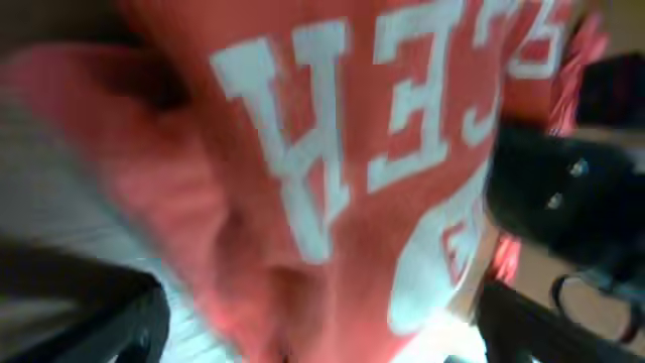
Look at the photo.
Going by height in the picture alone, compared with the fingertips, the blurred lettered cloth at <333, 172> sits higher.
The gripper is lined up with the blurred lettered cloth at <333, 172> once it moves 0.3 centimeters to the right and 3.6 centimeters up.
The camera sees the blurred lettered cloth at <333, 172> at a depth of 8.7 centimeters.
